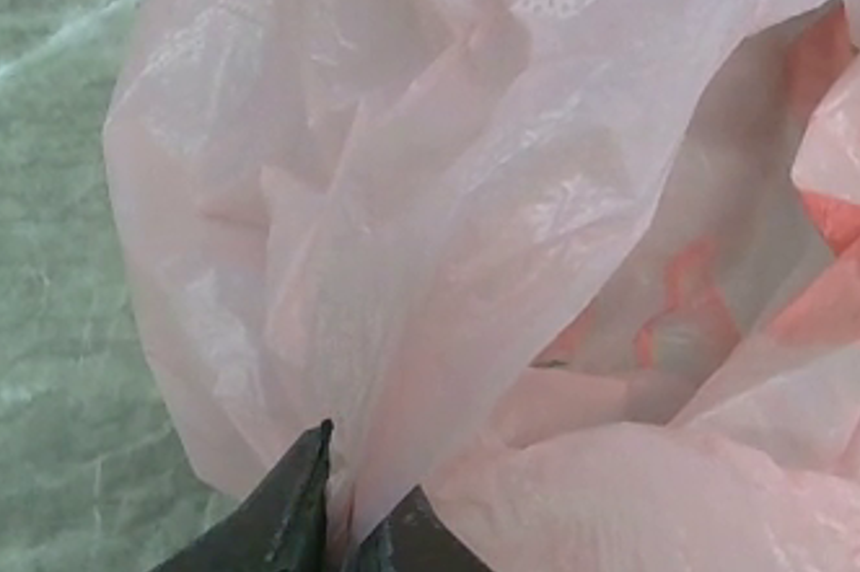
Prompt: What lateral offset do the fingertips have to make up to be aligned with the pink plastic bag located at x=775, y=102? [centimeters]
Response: 11.2 to the right

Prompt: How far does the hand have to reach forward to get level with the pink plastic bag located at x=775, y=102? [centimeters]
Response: 15.1

